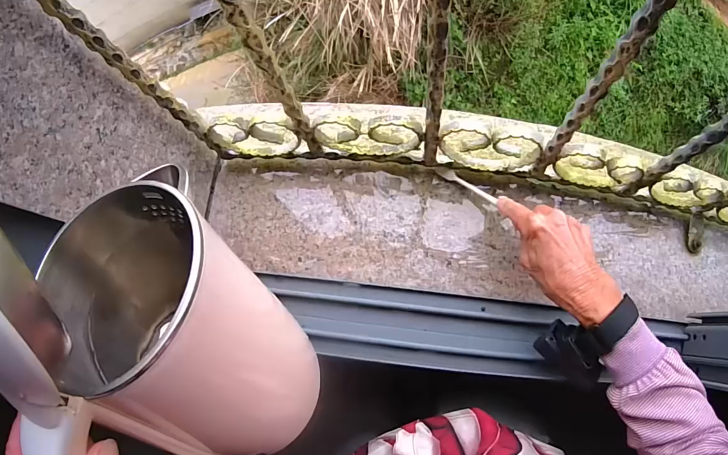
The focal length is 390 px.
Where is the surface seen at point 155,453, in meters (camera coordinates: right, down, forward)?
(-0.169, 0.171, 0.236)

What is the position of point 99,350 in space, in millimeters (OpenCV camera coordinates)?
(-183, 75, 212)

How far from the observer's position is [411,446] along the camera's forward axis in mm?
329

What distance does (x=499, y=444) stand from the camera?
0.318m

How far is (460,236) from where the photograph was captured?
0.421 m

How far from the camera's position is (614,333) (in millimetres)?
259

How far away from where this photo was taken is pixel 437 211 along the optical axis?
0.429m

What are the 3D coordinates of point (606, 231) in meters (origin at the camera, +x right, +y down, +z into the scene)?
(0.292, -0.007, 0.404)

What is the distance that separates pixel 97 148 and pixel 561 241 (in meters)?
0.397

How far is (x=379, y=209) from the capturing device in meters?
0.437

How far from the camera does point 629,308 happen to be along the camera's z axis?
0.901 feet

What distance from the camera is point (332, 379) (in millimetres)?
1276

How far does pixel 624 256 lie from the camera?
394mm
